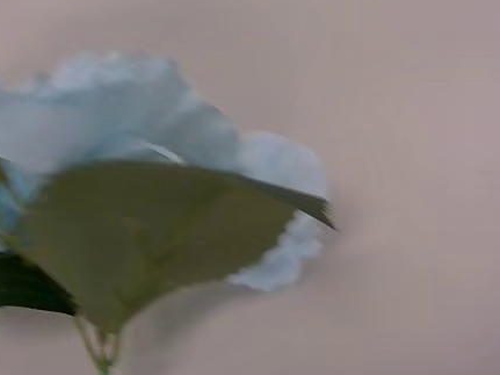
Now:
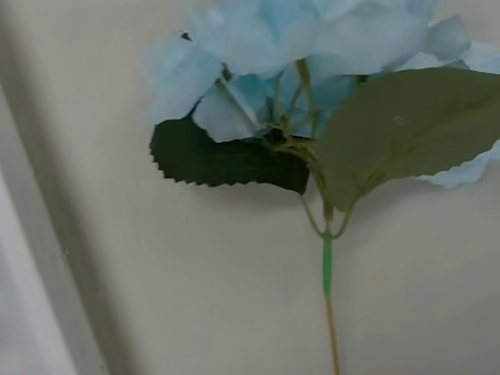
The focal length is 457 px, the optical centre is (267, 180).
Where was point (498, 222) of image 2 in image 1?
[322, 329]
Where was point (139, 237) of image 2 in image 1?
out of view
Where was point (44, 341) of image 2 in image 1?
out of view
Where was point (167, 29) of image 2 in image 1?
out of view
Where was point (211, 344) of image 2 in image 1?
out of view
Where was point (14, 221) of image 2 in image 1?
out of view
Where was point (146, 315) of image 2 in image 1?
out of view
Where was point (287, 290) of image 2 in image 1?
out of view
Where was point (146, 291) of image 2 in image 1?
out of view
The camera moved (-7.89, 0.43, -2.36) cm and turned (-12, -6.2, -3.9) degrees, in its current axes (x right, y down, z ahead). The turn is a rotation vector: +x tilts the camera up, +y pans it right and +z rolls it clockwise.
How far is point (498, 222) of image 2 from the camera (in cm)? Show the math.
Match in image 1: (322, 329)
Lens distortion: small
Corrected for the turn = (322, 329) rotated by (12, 6.2, 3.9) degrees = (363, 235)
Shift in x = 363 - 498 = -135 px
Pixels from centre = 363 - 267 = 96 px
Depth = (focal length * move right - pixels from centre * move ahead) / shift = (457 * (-7.89) - 96 * (-2.36)) / (-135) = (-3605.73 - (-226.56)) / (-135) = -3379.17 / (-135) = 25.0 cm
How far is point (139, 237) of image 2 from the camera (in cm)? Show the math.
Match in image 1: out of view, so can't triangulate
Estimated depth: about 25.1 cm
